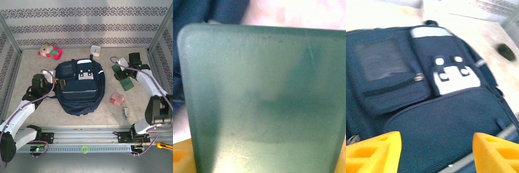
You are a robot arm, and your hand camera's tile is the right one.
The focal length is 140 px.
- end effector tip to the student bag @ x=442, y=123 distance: 0.14 meters.
